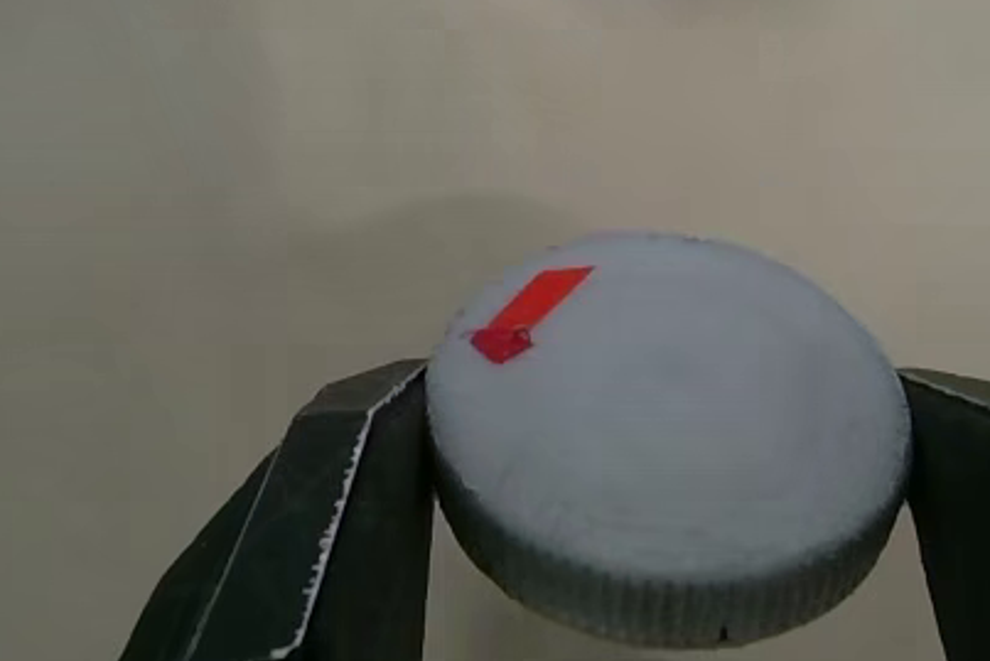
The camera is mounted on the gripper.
Q: The lid width? In millimeters, please.
A: 43
